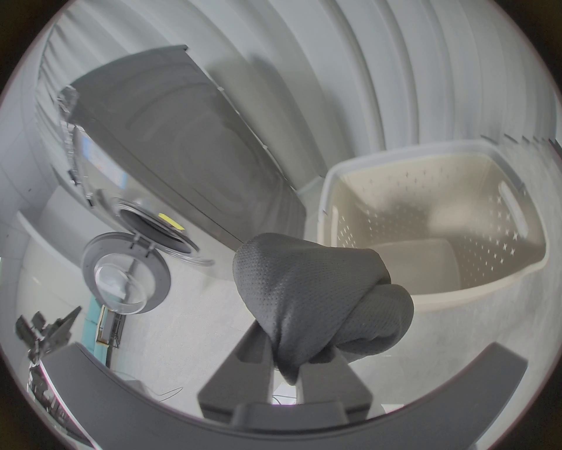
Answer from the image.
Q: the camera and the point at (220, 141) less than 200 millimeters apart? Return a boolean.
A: false
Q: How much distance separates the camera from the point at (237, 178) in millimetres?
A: 384 millimeters
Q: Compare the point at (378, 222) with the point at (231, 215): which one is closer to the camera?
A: the point at (231, 215)
